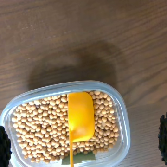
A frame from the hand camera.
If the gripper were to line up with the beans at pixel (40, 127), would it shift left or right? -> left
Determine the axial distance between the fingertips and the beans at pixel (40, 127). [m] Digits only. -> 0.09
